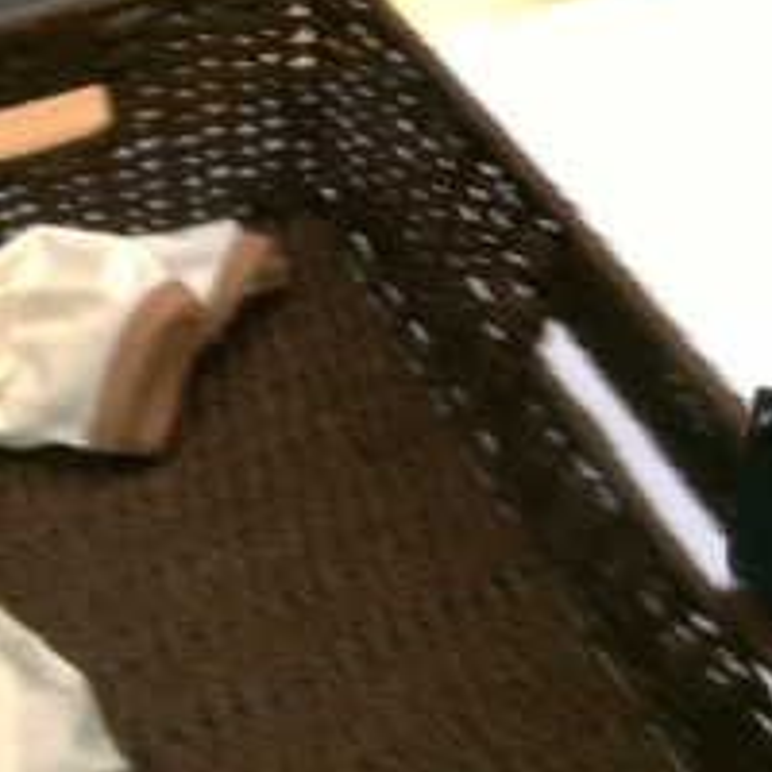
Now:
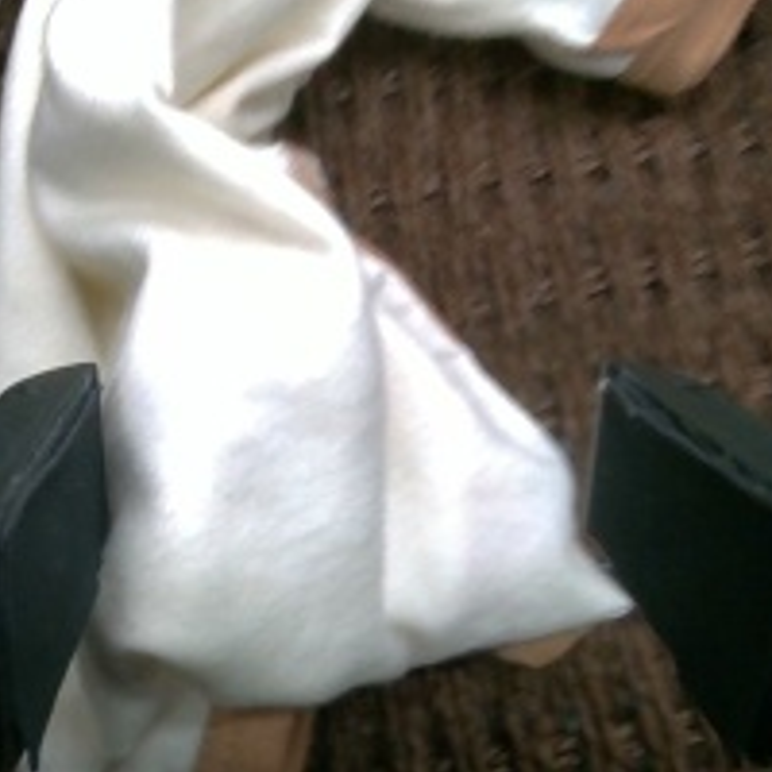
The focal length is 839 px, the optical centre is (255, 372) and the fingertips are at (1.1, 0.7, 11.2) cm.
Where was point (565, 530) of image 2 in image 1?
[82, 729]
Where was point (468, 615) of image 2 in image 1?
out of view
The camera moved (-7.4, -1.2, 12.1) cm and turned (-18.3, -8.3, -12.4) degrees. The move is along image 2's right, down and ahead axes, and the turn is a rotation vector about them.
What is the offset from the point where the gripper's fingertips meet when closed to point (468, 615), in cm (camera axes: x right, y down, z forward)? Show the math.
Match in image 1: out of view, so can't triangulate
Depth by eye ≈ 11.8 cm
Right of the camera = (x − centre x) × depth ÷ focal length = (468 − 255) × 11.8 ÷ 839 = 3.0 cm
Down from the camera = (y − centre y) × depth ÷ focal length = (615 − 372) × 11.8 ÷ 839 = 3.4 cm
Offset = (right, down, depth) − fingertips = (3.0, 3.4, 11.8) − (1.1, 0.7, 11.2) = (1.9, 2.7, 0.6) cm
Between the fingers? no
